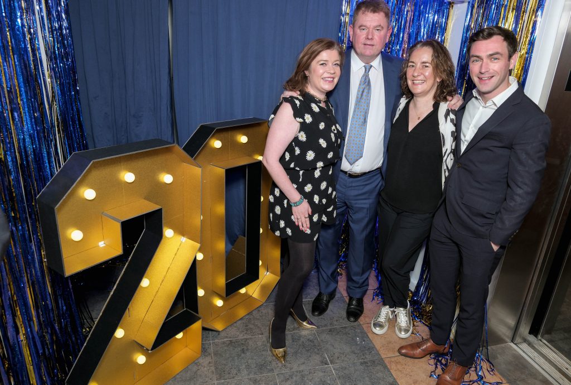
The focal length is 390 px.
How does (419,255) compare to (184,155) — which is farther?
(419,255)

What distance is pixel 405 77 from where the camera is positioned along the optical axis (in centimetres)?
211

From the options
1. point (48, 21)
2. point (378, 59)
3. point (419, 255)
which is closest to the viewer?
point (48, 21)

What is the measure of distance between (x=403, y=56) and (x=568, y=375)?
2.12 metres

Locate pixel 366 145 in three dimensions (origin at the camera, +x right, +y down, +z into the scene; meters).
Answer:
(0.45, -0.26, 2.18)

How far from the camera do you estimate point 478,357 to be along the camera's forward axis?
2.26 metres

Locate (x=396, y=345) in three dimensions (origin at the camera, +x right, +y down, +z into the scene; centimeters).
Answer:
(66, 90, 234)

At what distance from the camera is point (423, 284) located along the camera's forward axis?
8.58 feet

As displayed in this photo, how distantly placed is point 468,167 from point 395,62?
769 mm

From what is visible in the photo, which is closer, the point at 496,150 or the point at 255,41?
the point at 496,150

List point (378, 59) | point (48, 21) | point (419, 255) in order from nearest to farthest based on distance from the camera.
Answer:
point (48, 21) → point (378, 59) → point (419, 255)

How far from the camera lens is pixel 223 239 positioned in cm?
226

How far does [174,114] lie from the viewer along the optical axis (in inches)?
93.7

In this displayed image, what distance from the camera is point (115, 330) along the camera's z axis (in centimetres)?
171

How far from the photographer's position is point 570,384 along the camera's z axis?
2082 millimetres

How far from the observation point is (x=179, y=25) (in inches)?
87.0

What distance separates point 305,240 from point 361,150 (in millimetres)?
610

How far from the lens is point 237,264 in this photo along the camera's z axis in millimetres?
2592

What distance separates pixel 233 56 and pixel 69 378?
187 centimetres

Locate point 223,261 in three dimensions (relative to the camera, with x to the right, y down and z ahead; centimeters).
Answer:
(-35, 40, 226)

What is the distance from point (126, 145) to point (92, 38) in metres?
0.85

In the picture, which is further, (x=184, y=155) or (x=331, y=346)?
(x=331, y=346)

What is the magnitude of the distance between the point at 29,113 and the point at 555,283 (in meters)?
2.68
